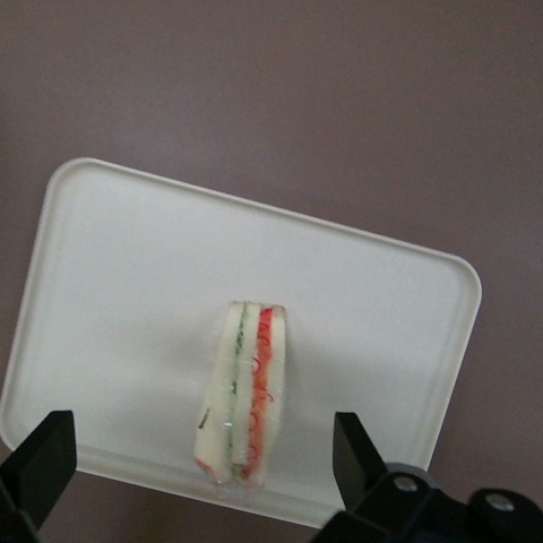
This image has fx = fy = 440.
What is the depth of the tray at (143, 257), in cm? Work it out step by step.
Physical size: about 38.6 cm
Edge pixels: (24, 298), (444, 409)
Apparent size = sqrt((444 - 24)^2 + (409 - 298)^2) = 434 px
Depth = focal length * physical size / apparent size = 440 * 38.6 / 434 = 39.1 cm
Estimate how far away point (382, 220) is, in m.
0.381
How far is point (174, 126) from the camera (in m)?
0.371
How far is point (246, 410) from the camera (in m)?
0.318
